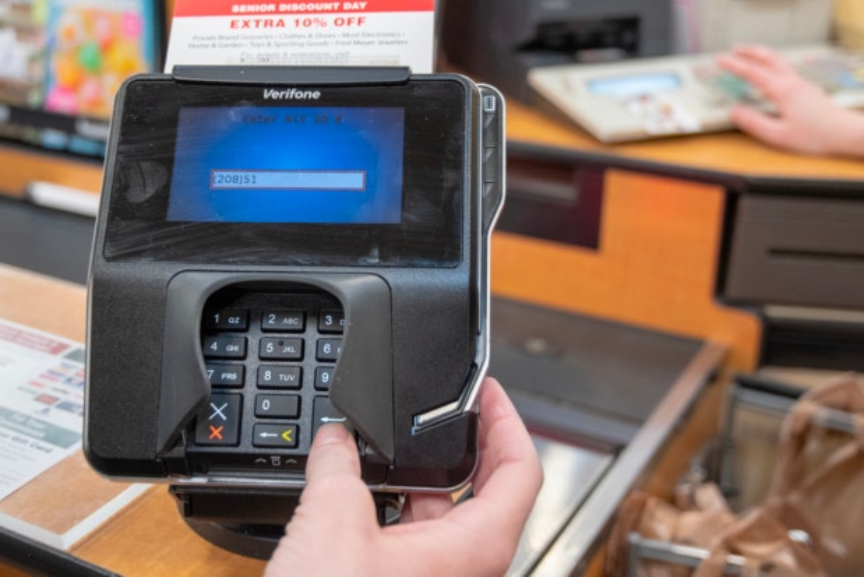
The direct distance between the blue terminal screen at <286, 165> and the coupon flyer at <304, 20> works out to 63 mm.
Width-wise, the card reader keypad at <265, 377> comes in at 61 mm.
